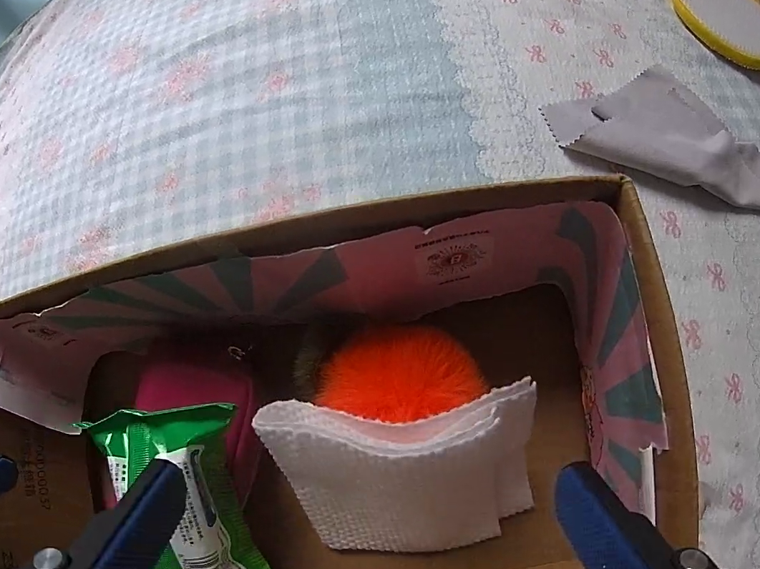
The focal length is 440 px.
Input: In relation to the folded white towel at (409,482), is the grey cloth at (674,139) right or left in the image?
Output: right
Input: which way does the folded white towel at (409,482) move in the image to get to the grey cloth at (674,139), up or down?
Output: up
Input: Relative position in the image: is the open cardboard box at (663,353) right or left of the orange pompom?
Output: right
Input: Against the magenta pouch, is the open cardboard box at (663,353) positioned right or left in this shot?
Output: right
